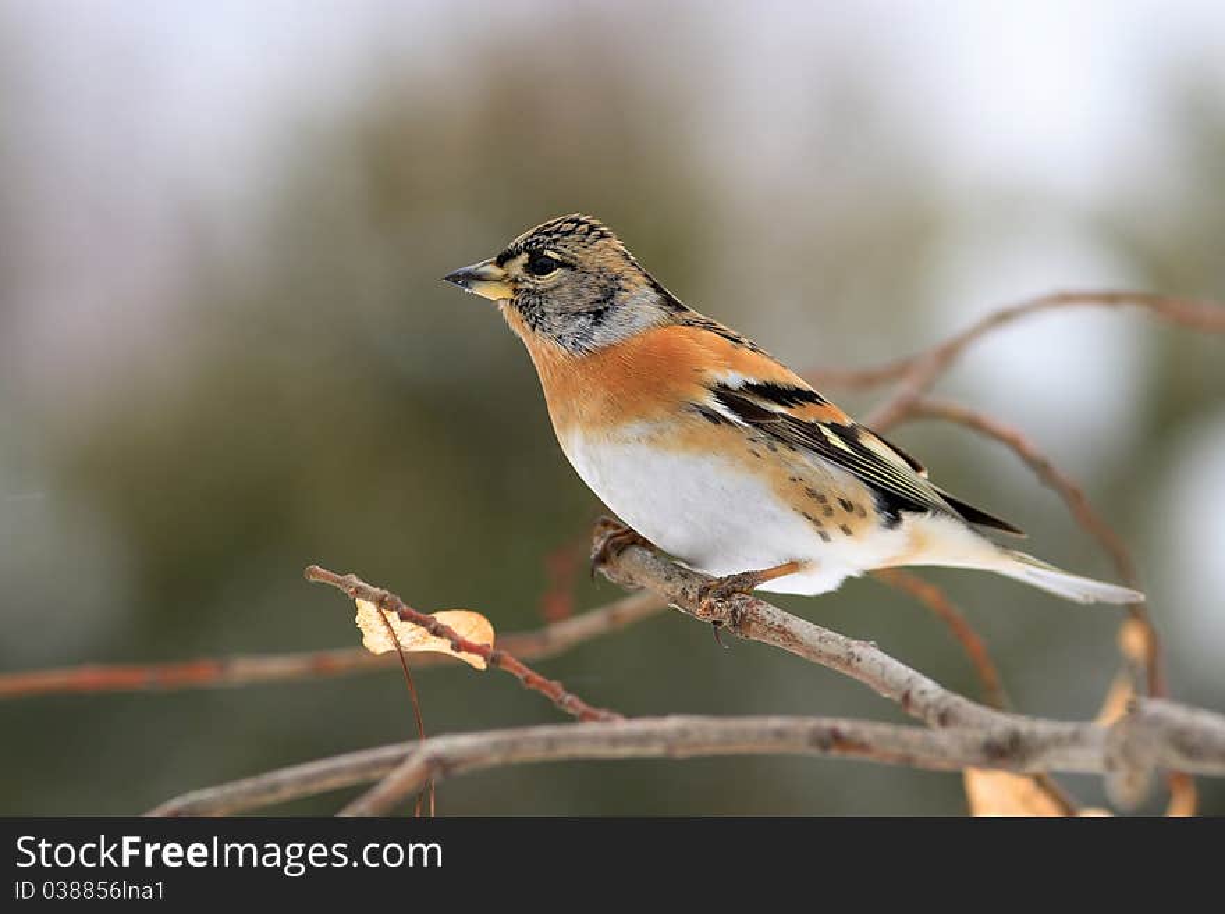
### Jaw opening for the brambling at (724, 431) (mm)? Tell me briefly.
My estimate is 47 mm.

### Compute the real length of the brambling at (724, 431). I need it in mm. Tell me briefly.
I make the brambling at (724, 431) about 165 mm.

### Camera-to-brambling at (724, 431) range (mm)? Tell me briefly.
It's about 402 mm away.

